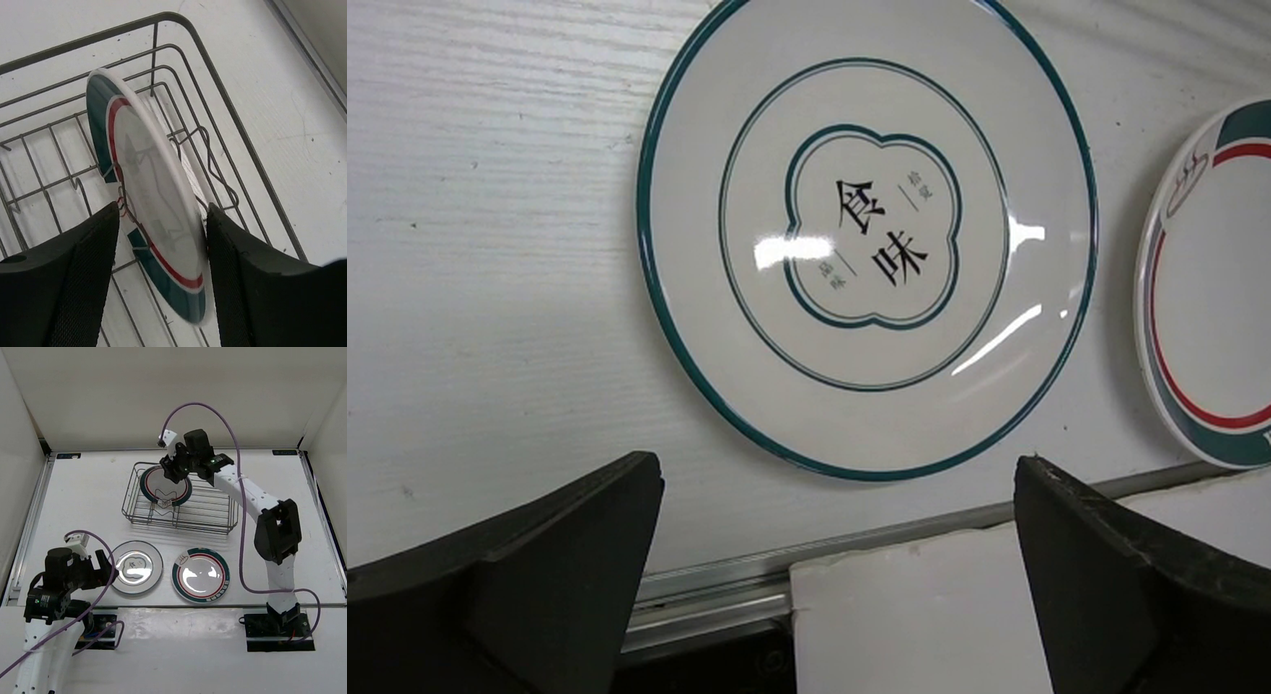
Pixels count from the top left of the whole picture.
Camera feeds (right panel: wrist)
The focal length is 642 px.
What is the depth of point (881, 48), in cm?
25.8
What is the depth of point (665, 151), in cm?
22.8
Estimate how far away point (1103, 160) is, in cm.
31.3
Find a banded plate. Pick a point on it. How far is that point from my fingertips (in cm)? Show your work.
Where the fingertips would meet: at (832, 469), depth ≈ 14.9 cm
Banded plate: at (1261, 278), depth ≈ 37.1 cm
Forward = object depth − fingertip depth = 37.1 − 14.9 = 22.2 cm
Right of the fingertips ≈ 24.2 cm
Down from the fingertips ≈ -8.7 cm
Distance = √(forward² + right² + down²) = √(22.2² + 24.2² + (-8.7)²) = 34.0 cm
